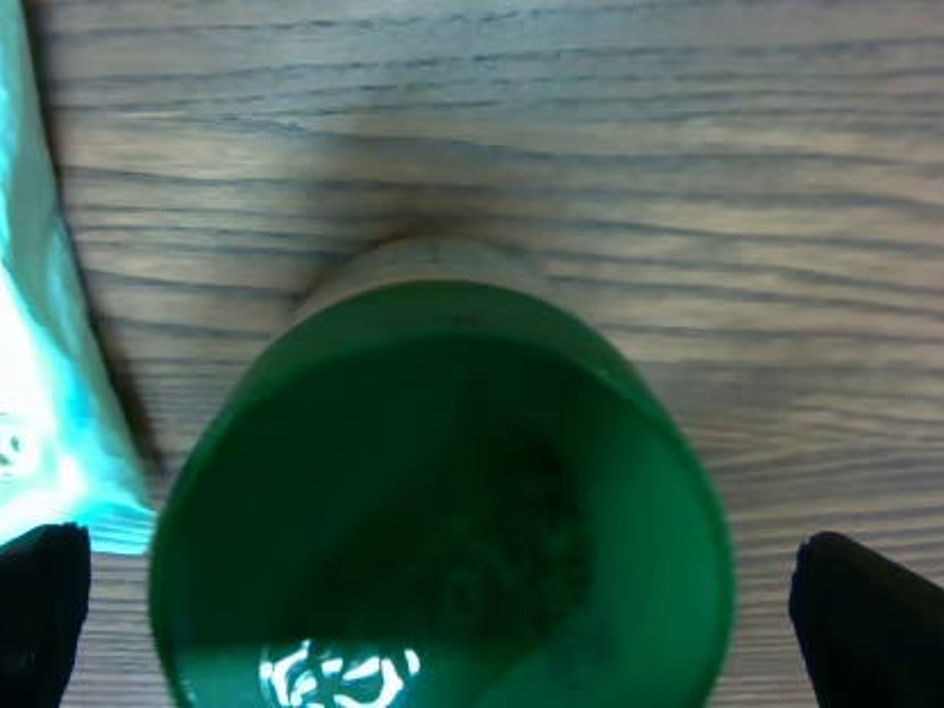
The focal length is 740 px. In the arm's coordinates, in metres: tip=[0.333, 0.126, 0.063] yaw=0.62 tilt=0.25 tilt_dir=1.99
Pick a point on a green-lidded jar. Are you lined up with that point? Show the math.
Green-lidded jar: pixel (418, 450)
Going straight down, the gripper lands at: (443, 567)
Offset right in the picture ~ -0.003 m
Offset up in the picture ~ 0.022 m
Picture right, in the arm's axes = (cos(yaw), sin(yaw)) = (cos(0.62), sin(0.62)) = (0.814, 0.581)
Picture up, in the arm's axes = (-sin(yaw), cos(yaw)) = (-0.581, 0.814)
Move = offset right * picture right + offset up * picture up = -0.003 * (0.814, 0.581) + 0.022 * (-0.581, 0.814) = (-0.015, 0.016) m
Goal = tip + move = (0.333, 0.126) + (-0.015, 0.016) = (0.318, 0.142) m
Length of the move = sqrt((-0.015)**2 + 0.016**2) = 0.022 m
Lined up (within 0.02 m)? 0.022 >= 0.02, so no
